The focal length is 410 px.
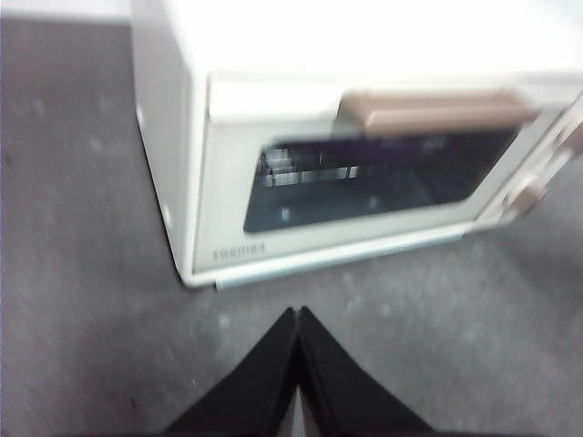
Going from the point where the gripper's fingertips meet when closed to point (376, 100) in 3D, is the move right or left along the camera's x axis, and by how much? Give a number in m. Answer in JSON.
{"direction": "right", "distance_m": 0.042}

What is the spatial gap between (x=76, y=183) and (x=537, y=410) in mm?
459

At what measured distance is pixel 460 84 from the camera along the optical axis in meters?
0.255

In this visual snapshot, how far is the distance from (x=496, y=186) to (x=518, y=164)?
0.028 metres

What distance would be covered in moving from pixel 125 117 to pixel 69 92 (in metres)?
0.073

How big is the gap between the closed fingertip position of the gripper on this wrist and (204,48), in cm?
13.8

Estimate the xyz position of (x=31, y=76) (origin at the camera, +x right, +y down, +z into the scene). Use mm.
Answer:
(-312, -166, 485)

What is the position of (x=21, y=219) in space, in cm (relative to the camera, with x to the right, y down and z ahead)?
(-23.5, 0.1, 35.3)

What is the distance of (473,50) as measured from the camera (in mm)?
270

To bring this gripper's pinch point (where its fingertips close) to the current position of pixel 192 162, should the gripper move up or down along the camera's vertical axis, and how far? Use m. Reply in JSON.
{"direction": "up", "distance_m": 0.061}

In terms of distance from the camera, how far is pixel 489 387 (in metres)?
0.353

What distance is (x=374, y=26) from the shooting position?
25.5cm

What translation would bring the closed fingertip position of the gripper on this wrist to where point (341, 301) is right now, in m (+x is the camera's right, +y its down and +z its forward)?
(0.038, 0.046, 0.252)

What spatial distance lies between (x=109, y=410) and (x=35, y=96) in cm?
36.6

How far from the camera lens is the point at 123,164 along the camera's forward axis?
42.6 cm

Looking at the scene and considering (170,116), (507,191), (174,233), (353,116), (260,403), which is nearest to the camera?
(260,403)

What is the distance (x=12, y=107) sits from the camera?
443 mm

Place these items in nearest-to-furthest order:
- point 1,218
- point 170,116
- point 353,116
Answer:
point 353,116
point 170,116
point 1,218

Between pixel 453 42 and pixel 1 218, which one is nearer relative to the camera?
pixel 453 42

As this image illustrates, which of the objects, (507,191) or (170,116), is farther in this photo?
(507,191)

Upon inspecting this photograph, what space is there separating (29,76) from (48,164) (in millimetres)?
158

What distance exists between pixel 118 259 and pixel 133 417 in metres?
0.131

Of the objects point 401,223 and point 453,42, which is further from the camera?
point 401,223

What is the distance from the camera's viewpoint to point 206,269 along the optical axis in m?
0.316

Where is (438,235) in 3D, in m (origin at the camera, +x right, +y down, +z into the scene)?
(0.141, 0.016, 0.417)

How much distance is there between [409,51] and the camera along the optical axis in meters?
0.245

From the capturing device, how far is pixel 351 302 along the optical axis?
1.236 ft
